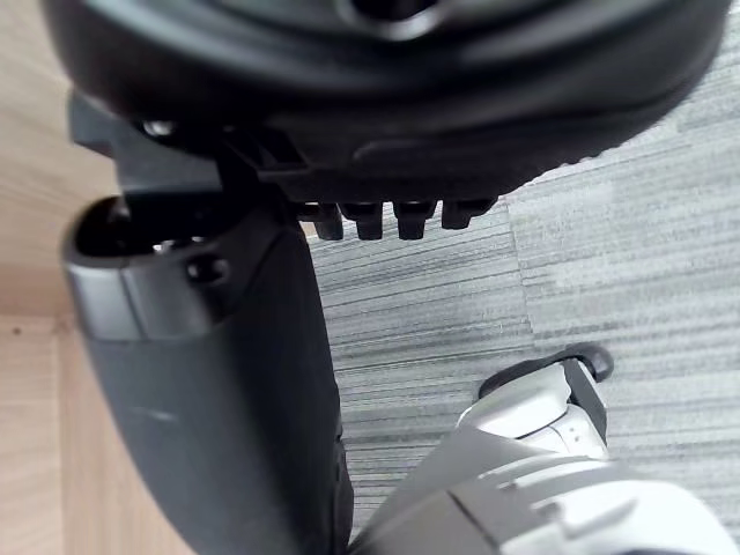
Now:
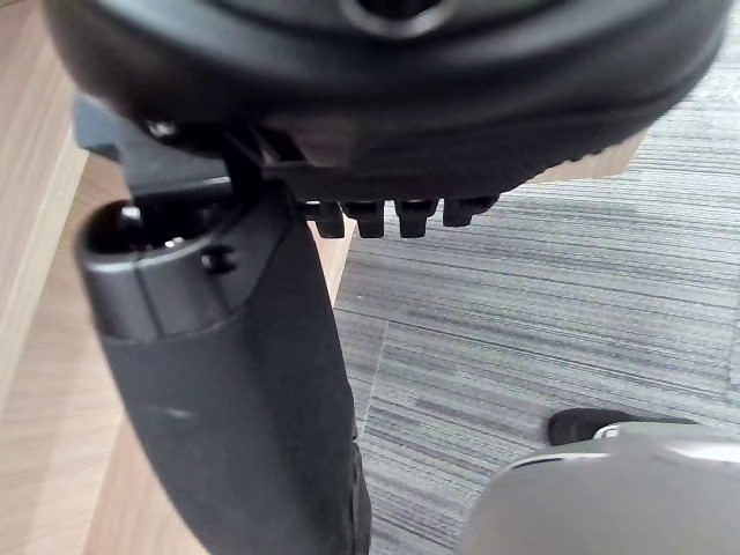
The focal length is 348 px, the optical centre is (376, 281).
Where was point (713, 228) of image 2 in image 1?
hidden
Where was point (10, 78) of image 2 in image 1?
out of view
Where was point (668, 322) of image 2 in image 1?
[475, 298]
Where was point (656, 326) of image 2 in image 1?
[467, 305]
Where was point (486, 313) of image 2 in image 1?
[341, 344]
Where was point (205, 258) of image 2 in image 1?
on the gripper
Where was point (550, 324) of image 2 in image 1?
[391, 334]
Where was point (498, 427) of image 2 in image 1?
[382, 440]
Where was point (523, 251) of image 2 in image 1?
[351, 278]
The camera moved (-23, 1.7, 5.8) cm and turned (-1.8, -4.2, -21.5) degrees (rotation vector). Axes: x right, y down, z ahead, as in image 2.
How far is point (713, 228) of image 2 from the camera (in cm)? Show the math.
In image 1: hidden, so can't triangulate
Depth by eye ≈ 49.0 cm
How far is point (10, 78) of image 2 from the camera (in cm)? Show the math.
In image 1: out of view, so can't triangulate
Depth by eye ≈ 27.8 cm
